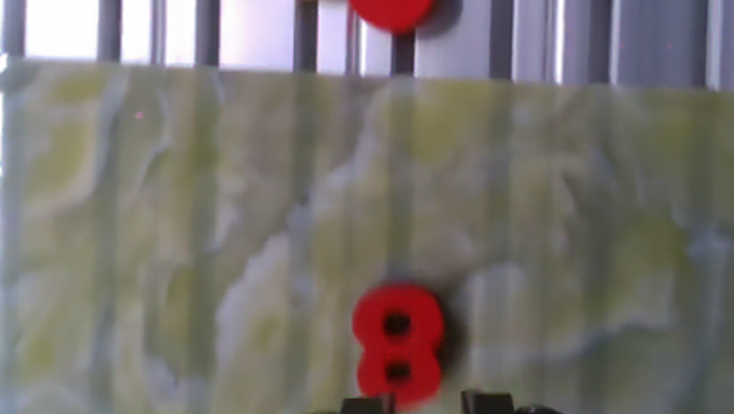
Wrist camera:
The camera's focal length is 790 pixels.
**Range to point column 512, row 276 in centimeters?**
30.2cm

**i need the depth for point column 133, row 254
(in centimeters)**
32.0cm

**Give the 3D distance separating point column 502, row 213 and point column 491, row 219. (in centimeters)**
0.5cm

